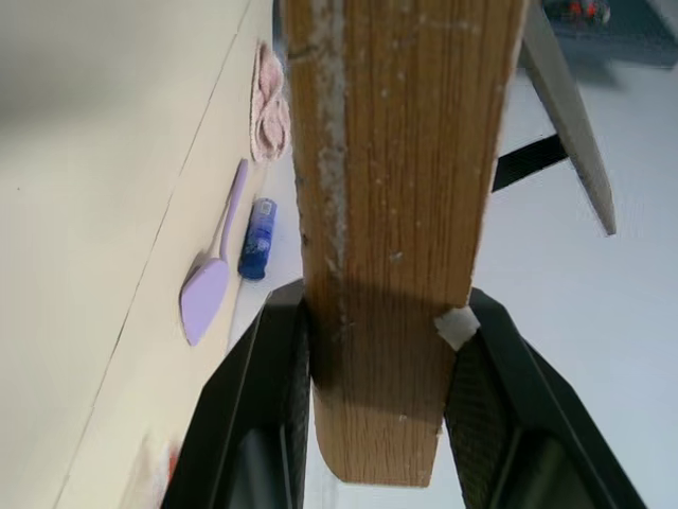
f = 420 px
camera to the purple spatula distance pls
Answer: 0.427 m.
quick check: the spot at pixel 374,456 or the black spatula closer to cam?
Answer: No black spatula visible.
